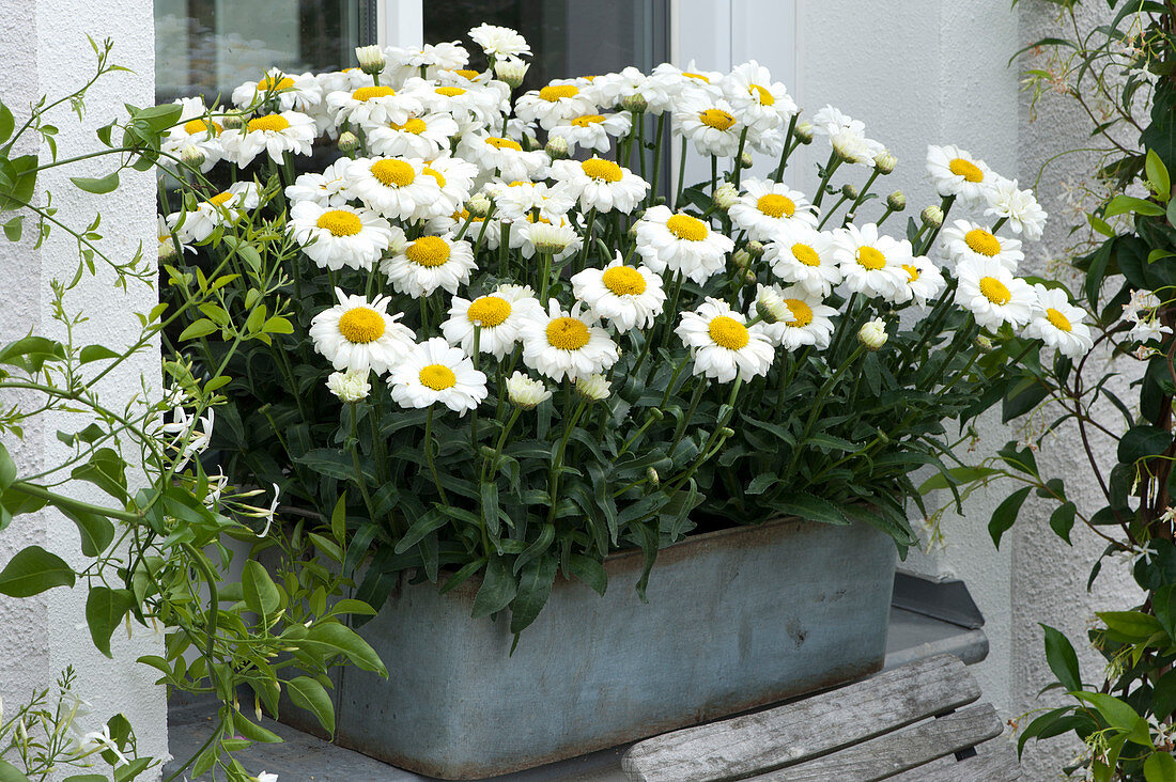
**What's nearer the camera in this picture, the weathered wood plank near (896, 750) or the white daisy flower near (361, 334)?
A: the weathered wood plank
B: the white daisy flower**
B: the white daisy flower

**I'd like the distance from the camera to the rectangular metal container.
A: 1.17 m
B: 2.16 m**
A: 1.17 m

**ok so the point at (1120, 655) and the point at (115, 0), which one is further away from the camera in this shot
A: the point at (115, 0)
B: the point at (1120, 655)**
B: the point at (1120, 655)

